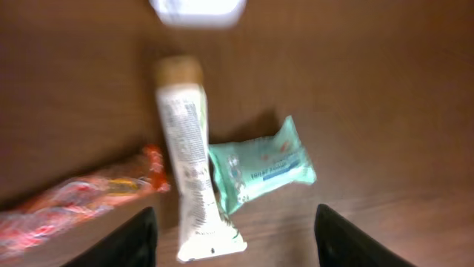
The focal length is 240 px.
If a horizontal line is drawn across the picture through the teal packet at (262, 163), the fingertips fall below it.
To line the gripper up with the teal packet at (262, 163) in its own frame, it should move 30 millimeters to the right and 86 millimeters down.
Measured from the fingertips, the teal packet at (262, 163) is 196 millimeters away.
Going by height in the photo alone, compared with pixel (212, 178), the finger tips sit lower.
